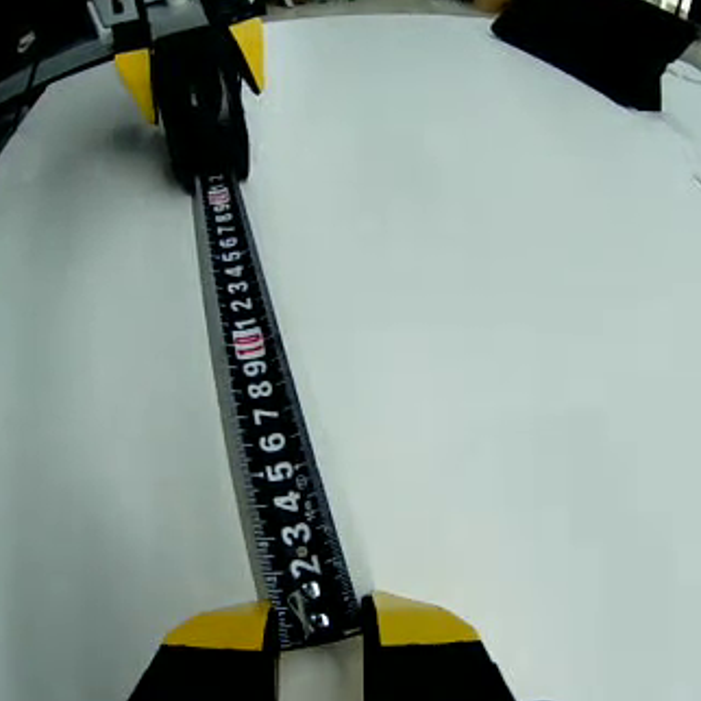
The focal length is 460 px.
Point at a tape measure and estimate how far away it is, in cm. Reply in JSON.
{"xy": [286, 519], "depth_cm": 13.3}
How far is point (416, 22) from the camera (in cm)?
44.4
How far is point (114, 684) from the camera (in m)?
0.112
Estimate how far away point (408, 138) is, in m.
0.259
